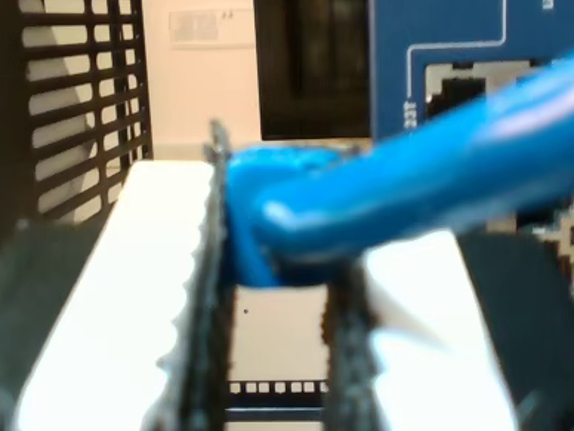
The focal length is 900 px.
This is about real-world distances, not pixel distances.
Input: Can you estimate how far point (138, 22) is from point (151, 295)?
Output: Around 499 millimetres.
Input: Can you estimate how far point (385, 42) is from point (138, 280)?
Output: Around 84 millimetres.
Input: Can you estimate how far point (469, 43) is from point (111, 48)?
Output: Around 388 millimetres.
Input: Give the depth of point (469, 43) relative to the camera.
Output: Around 151 millimetres.
